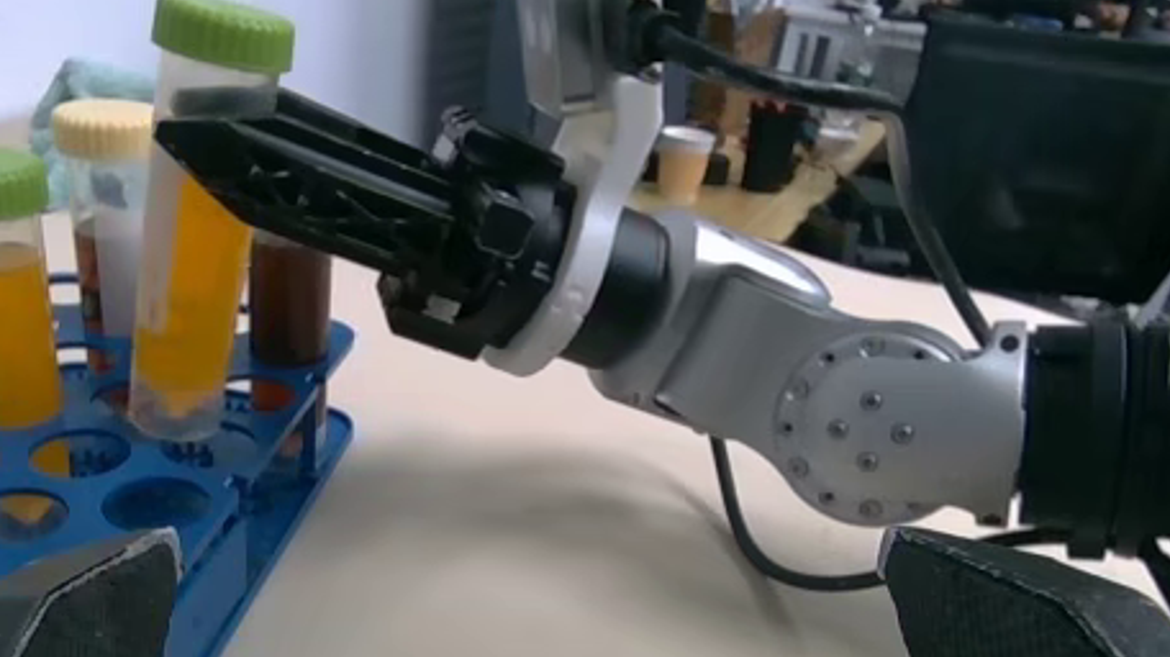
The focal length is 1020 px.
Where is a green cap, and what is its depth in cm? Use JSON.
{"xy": [209, 29], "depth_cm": 24.0}
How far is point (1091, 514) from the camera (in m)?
0.262
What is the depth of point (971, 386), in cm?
26.4
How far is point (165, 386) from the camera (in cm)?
28.8
